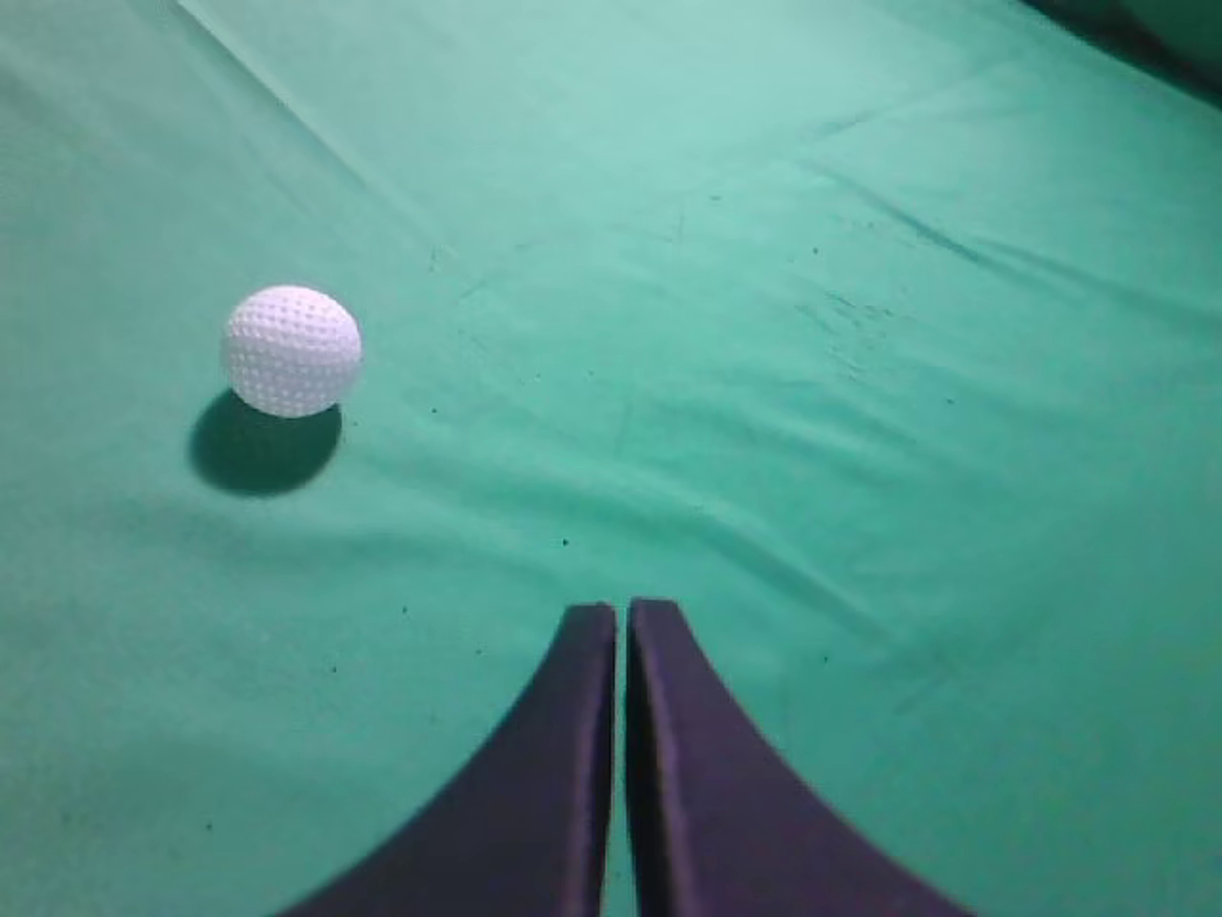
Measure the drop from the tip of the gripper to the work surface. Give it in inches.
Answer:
5.3in
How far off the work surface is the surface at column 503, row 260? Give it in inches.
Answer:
0.0in
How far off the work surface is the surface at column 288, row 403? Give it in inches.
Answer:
0.7in
